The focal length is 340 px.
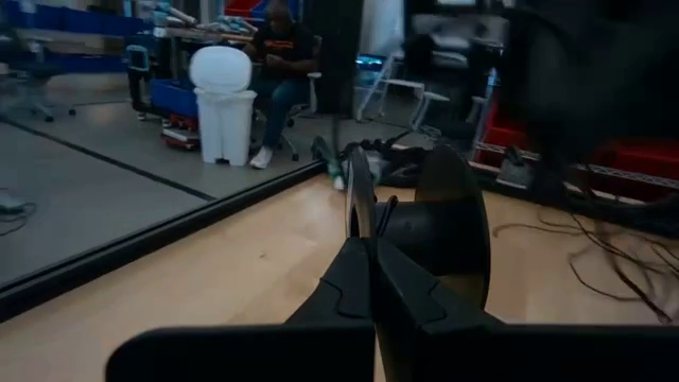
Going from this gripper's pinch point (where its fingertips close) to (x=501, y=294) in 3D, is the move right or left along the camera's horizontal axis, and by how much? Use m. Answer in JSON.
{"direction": "right", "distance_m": 0.149}

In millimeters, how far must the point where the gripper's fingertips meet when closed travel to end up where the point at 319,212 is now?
360

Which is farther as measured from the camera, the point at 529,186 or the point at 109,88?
the point at 109,88

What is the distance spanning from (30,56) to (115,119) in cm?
98.0

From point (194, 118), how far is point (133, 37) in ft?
4.242

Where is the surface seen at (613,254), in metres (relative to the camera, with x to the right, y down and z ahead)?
(0.357, 0.079, 0.445)

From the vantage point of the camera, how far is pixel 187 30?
10.937 feet

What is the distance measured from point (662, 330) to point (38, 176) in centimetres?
303.9

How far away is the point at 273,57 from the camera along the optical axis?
2855 millimetres

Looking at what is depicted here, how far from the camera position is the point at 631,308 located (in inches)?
13.50

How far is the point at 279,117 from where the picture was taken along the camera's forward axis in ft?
9.660

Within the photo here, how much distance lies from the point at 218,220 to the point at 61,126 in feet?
13.013

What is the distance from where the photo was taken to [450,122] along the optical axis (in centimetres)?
294.0

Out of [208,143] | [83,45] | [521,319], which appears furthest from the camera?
[83,45]

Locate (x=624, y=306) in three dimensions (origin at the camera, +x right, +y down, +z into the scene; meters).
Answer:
(0.286, 0.114, 0.343)

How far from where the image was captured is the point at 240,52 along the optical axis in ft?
8.469

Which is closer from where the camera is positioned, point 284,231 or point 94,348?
point 94,348

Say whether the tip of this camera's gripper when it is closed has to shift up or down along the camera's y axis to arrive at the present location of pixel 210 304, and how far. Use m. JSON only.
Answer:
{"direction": "down", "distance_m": 0.073}

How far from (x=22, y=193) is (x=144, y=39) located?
2083 mm

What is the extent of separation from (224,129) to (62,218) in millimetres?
1262

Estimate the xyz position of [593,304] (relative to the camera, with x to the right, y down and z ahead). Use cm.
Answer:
(25.4, 11.1, 34.2)

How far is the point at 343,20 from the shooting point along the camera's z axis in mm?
3869

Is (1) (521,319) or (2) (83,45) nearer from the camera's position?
(1) (521,319)

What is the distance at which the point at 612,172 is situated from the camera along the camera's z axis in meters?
1.561

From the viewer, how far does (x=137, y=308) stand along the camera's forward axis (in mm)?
272

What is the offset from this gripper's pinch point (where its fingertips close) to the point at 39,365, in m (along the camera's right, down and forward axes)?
(-0.203, 0.091, 0.108)

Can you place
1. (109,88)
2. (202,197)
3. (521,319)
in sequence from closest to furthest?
1. (521,319)
2. (202,197)
3. (109,88)
